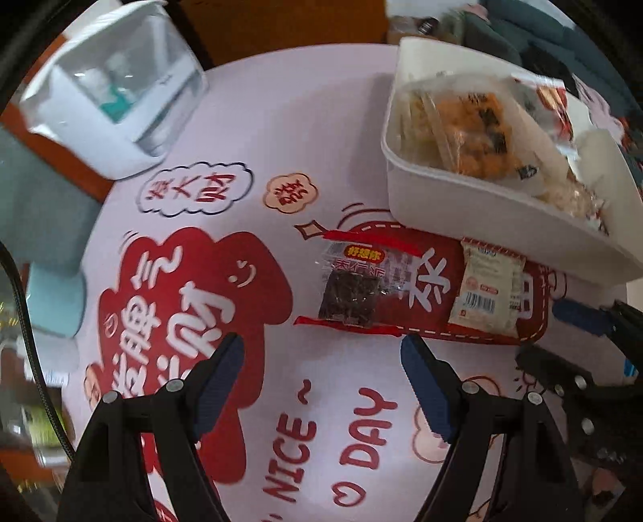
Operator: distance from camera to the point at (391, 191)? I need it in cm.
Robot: 16.3cm
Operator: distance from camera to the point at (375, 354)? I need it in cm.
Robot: 17.7cm
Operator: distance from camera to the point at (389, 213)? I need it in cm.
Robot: 20.9cm
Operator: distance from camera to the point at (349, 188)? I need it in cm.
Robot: 22.4cm
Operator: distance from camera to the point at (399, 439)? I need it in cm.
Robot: 15.2cm
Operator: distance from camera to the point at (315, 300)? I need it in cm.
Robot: 19.8cm
